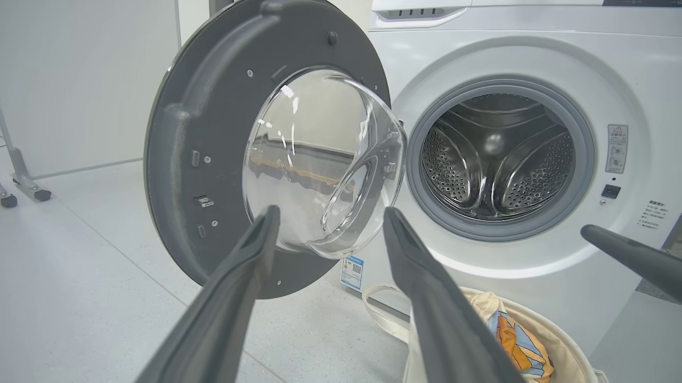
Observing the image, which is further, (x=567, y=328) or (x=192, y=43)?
(x=567, y=328)

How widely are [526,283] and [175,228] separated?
69.1 centimetres

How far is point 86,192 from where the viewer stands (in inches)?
54.70

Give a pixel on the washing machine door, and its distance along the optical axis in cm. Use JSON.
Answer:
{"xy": [191, 159], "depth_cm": 27.5}

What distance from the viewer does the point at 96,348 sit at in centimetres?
61.9

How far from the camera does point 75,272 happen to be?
83.4cm

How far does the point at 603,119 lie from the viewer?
44.9 centimetres

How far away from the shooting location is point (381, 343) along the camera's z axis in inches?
28.81

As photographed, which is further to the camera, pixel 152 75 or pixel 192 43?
pixel 152 75

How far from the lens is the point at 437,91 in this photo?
1.892 feet

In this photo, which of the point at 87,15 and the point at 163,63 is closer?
the point at 87,15

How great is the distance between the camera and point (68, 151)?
1.481 m

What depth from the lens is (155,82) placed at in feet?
5.772

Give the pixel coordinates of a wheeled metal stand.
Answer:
(18, 175)

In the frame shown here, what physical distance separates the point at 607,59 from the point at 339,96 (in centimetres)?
44.9

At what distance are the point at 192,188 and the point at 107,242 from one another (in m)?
1.073

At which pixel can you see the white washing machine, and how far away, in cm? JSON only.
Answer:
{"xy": [629, 64], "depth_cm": 39.1}

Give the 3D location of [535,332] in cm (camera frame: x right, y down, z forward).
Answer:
(42.8, 28.3, 56.5)

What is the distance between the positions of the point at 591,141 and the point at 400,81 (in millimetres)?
388

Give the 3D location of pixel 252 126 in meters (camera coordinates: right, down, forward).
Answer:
(-0.112, -0.099, 0.324)
